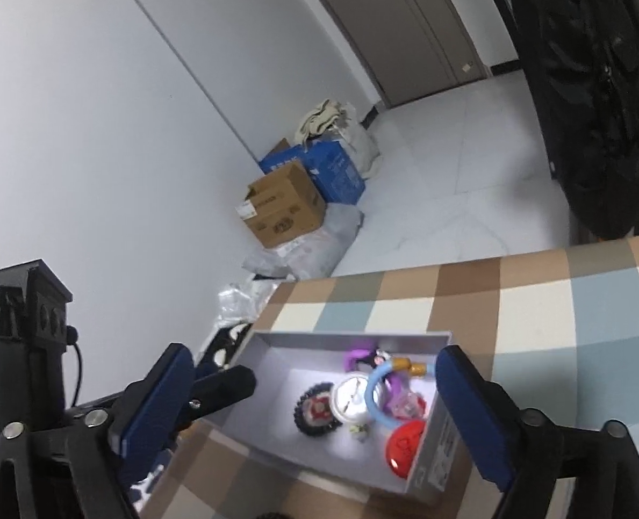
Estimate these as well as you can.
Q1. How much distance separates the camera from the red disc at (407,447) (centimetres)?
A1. 18 centimetres

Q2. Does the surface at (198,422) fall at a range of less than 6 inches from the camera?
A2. No

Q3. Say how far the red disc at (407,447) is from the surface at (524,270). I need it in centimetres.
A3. 18 centimetres

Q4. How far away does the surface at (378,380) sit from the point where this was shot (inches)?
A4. 8 inches

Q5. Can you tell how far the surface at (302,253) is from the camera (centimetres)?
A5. 115 centimetres

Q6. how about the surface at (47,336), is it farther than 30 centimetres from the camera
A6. No

